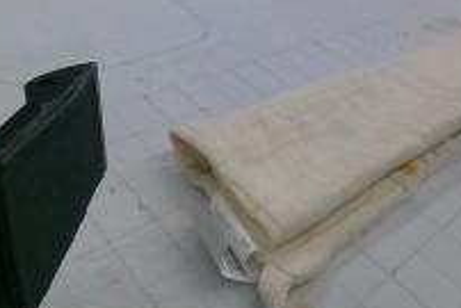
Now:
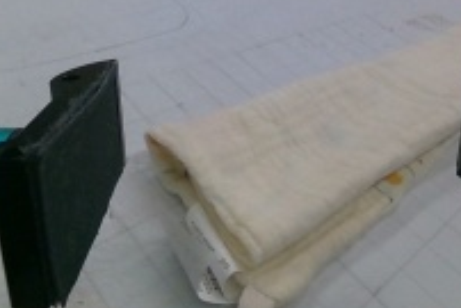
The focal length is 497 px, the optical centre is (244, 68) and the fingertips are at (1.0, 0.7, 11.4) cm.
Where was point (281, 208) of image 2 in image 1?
[298, 194]
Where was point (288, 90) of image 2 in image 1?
[303, 90]
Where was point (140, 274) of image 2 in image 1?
[168, 257]
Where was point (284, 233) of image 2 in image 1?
[300, 216]
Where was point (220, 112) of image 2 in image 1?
[238, 112]
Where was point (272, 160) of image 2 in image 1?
[289, 153]
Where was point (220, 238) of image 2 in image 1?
[241, 222]
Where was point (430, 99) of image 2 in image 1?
[442, 94]
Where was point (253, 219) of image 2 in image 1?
[270, 203]
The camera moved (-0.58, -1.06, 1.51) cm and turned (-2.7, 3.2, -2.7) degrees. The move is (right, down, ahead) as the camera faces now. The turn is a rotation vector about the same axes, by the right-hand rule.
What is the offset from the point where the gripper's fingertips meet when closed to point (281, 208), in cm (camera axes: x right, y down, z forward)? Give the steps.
In image 1: (298, 194)
Lens distortion: small
Without the rotation = (298, 194) rotated by (2.7, -3.2, 2.7) degrees = (264, 171)
Shift in y = 171 − 208 = -37 px
Pixels from centre = 171 − 68 = 103 px
Depth = (focal length × move down − pixels from centre × move ahead) ÷ shift = (497 × (-1.06) − 103 × 1.51) ÷ (-37) = (-526.82 − 155.53) ÷ (-37) = -682.35 ÷ (-37) = 18.4 cm
Right of the camera = (x − centre x) × depth ÷ focal length = (281 − 244) × 18.4 ÷ 497 = 1.4 cm
Down from the camera = (y − centre y) × depth ÷ focal length = (208 − 68) × 18.4 ÷ 497 = 5.2 cm
From the fingertips = (right, down, depth) − fingertips = (1.4, 5.2, 18.4) − (1.0, 0.7, 11.4) = (0.4, 4.5, 7.0) cm
Between the fingers? no
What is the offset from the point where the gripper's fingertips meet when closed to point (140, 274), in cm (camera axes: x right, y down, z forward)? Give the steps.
In image 1: (168, 257)
Lens distortion: small
Without the rotation = (168, 257) rotated by (2.7, -3.2, 2.7) degrees = (133, 228)
Shift in y = 228 − 274 = -46 px
Pixels from centre = 228 − 68 = 160 px
Depth = (focal length × move down − pixels from centre × move ahead) ÷ shift = (497 × (-1.06) − 160 × 1.51) ÷ (-46) = (-526.82 − 241.6) ÷ (-46) = -768.42 ÷ (-46) = 16.7 cm
Right of the camera = (x − centre x) × depth ÷ focal length = (140 − 244) × 16.7 ÷ 497 = -3.5 cm
Down from the camera = (y − centre y) × depth ÷ focal length = (274 − 68) × 16.7 ÷ 497 = 6.9 cm
From the fingertips = (right, down, depth) − fingertips = (-3.5, 6.9, 16.7) − (1.0, 0.7, 11.4) = (-4.5, 6.2, 5.3) cm
Between the fingers? no
